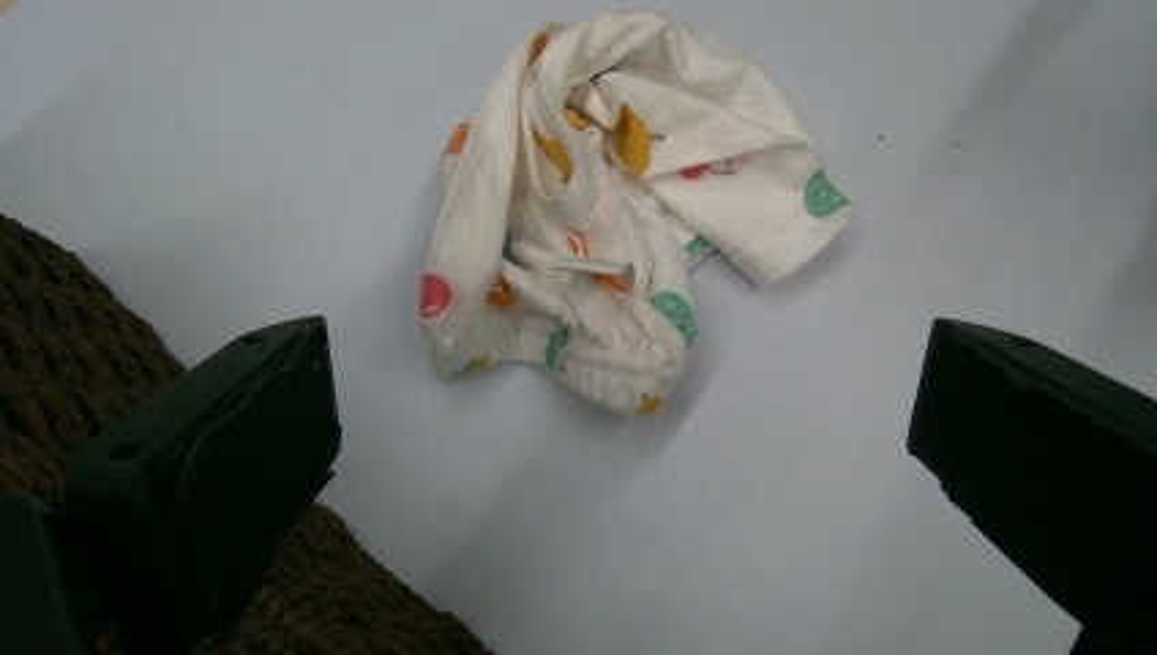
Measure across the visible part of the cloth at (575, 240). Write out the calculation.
Physical span ~ 16.4 cm
Opposite edges: (441, 373), (754, 65)
Apparent span = sqrt((754 - 441)**2 + (373 - 65)**2) = 439 px
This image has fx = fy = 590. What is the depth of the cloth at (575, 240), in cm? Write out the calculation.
Depth = focal length * physical span / apparent span = 590 * 16.4 / 439 = 22.0 cm
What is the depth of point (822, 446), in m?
0.213
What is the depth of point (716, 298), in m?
0.229
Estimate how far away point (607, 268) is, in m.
0.186
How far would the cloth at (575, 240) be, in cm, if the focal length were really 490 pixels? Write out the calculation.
Depth = focal length * physical span / apparent span = 490 * 16.4 / 439 = 18.3 cm
